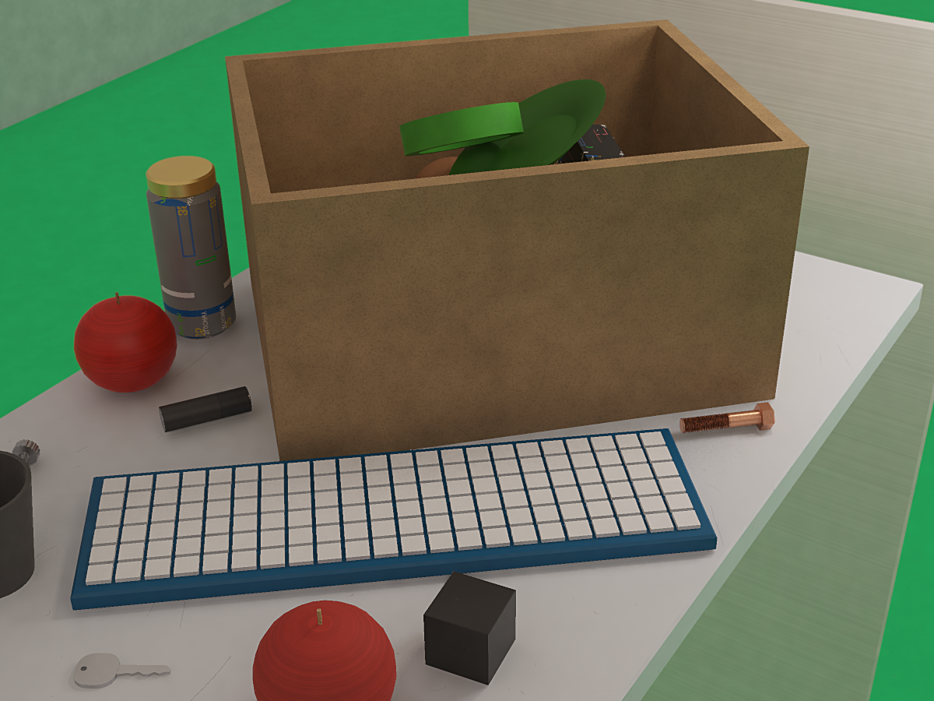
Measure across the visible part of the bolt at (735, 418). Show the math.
Actual span ~ 7.5 cm
Edges: (679, 425), (773, 415)
Span in the image = sqrt((773 - 679)**2 + (425 - 415)**2) = 95 px
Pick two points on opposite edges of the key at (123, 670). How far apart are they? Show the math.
Actual span ~ 5.9 cm
Edges: (75, 670), (170, 670)
Span in the image = 170 - 75 = 95 px
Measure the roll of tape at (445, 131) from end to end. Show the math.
Actual span ~ 9.6 cm
Edges: (402, 140), (520, 116)
Span in the image = sqrt((520 - 402)**2 + (140 - 116)**2) = 120 px
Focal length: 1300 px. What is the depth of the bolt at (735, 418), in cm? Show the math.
Depth = focal length * actual span / span in the image = 1300 * 7.5 / 95 = 102.6 cm
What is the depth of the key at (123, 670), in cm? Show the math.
Depth = focal length * actual span / span in the image = 1300 * 5.9 / 95 = 80.7 cm
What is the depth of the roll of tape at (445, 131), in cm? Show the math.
Depth = focal length * actual span / span in the image = 1300 * 9.6 / 120 = 104.0 cm
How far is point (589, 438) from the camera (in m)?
0.986
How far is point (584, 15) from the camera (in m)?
1.393
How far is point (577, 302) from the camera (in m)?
0.962
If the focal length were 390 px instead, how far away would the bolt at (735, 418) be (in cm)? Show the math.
Depth = focal length * actual span / span in the image = 390 * 7.5 / 95 = 30.8 cm
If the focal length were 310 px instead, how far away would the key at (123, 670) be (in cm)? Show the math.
Depth = focal length * actual span / span in the image = 310 * 5.9 / 95 = 19.3 cm
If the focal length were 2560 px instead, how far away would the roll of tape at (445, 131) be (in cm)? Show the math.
Depth = focal length * actual span / span in the image = 2560 * 9.6 / 120 = 204.8 cm
